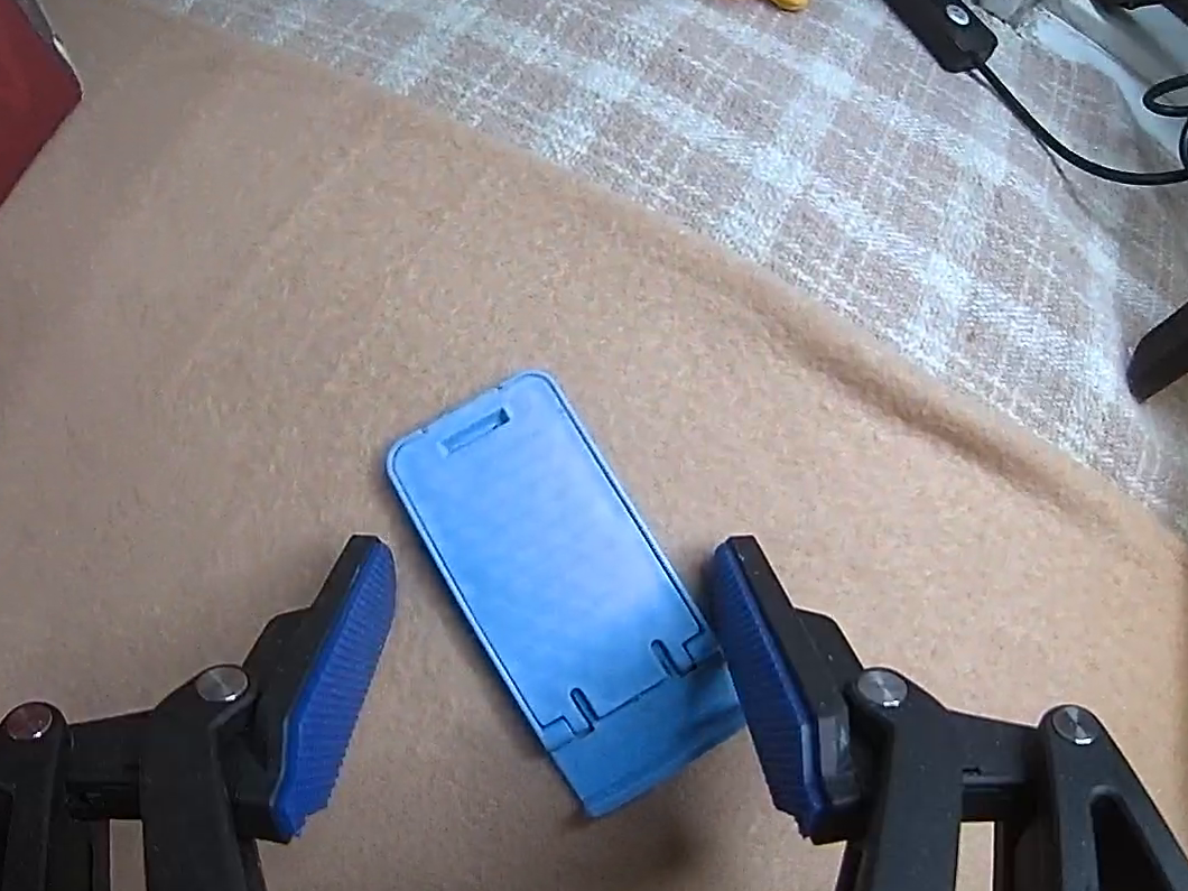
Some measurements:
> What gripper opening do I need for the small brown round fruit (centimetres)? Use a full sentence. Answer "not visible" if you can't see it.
not visible
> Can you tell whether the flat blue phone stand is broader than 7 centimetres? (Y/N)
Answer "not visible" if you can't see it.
N
